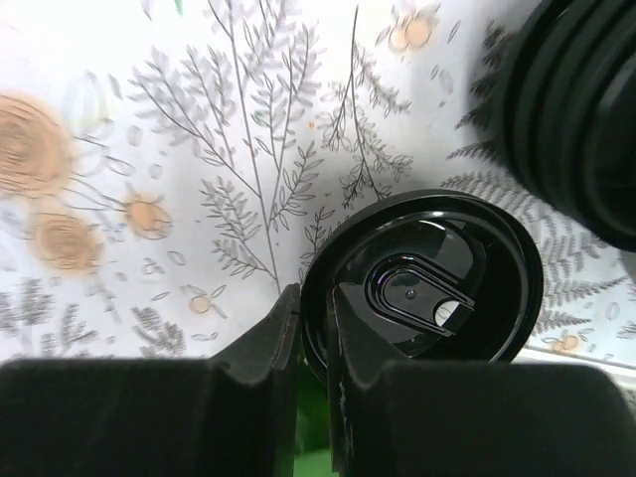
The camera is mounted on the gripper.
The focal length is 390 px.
1. how far away is the round black lid at (427, 288) from the camera in this shot
164 millimeters
2. What's the spatial distance between the round black lid at (427, 288) and the spot at pixel (16, 347)?
197 millimeters
3. Compute the depth of the spot at pixel (258, 96) in camera coordinates.
153 millimeters
4. Who is nearer to the camera, the spot at pixel (257, 97) or the spot at pixel (257, 288)?
the spot at pixel (257, 97)
5. 420 millimeters: is the spot at pixel (127, 285) farther than that from the camera? Answer yes or no.
no
6. Going by depth from the camera, is the spot at pixel (16, 347) the nearer one relative to the spot at pixel (338, 32)? Answer yes or no.
no
7. What distance separates the spot at pixel (162, 57) from the spot at pixel (338, 32)?
67 millimeters
8. Tell me the distance from the viewpoint to the spot at pixel (162, 57).
145 millimeters
